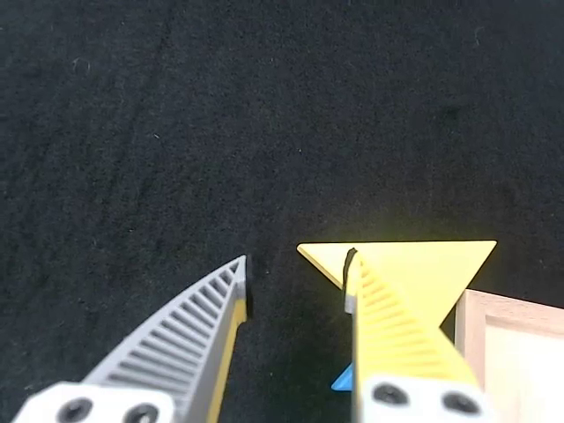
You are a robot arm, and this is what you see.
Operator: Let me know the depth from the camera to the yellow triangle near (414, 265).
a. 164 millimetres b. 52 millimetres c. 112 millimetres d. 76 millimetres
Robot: a
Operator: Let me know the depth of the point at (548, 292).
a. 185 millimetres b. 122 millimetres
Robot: a
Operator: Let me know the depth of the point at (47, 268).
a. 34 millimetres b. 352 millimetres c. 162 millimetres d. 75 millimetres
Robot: c
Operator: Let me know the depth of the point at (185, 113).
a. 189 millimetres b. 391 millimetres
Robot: a
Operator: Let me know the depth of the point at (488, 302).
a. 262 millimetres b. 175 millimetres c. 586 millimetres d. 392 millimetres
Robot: b
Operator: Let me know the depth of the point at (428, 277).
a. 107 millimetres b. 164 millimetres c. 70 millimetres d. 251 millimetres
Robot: b
